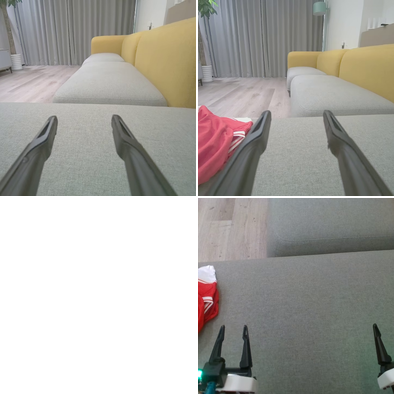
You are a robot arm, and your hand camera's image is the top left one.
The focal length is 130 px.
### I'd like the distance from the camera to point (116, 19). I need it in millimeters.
3307 millimeters

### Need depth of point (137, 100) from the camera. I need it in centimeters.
62.1 centimeters

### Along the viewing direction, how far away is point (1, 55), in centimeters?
243.7 centimeters

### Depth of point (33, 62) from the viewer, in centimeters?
368.1 centimeters

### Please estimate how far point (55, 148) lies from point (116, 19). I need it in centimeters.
363.9 centimeters

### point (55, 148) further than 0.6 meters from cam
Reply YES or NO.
NO

